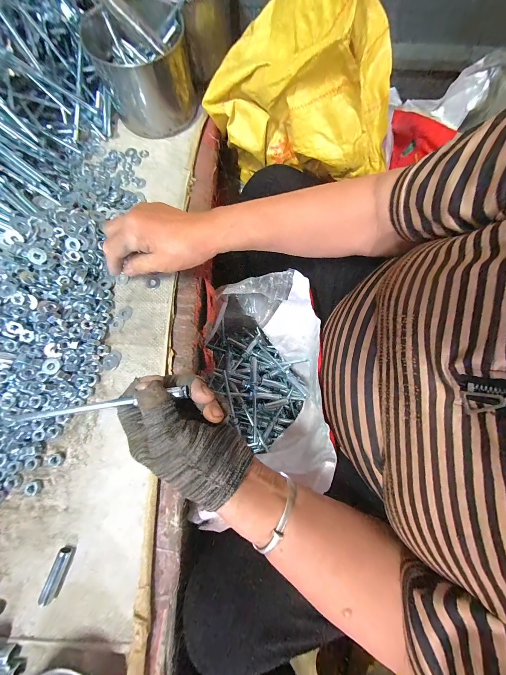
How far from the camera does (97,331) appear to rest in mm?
308

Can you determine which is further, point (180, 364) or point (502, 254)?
point (180, 364)

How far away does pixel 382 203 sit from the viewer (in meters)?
0.27

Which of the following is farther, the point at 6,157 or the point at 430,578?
the point at 6,157

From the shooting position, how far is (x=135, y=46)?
35.7 cm

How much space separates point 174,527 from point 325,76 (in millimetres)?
529

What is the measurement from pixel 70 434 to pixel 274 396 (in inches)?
11.85

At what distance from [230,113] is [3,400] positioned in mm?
488

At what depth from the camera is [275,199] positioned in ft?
0.96

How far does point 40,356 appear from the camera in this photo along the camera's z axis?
28.2 centimetres

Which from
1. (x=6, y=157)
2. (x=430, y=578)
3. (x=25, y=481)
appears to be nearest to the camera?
(x=430, y=578)

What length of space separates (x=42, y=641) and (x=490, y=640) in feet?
1.20

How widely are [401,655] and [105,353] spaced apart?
0.39 m

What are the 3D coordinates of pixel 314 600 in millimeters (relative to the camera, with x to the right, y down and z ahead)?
(54, 229, 216)

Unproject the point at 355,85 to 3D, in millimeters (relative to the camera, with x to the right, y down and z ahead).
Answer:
(114, -280, 276)

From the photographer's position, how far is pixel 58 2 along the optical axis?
316 mm

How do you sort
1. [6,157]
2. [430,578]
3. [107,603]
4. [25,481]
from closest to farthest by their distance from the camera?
[430,578] → [107,603] → [25,481] → [6,157]

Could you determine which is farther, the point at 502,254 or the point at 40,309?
the point at 40,309

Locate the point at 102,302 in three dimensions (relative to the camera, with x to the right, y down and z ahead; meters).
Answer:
(-0.193, -0.045, 0.319)

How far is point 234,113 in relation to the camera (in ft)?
1.26

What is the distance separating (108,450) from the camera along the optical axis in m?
0.28

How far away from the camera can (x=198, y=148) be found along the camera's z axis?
1.270 feet

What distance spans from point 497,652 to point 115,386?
366mm
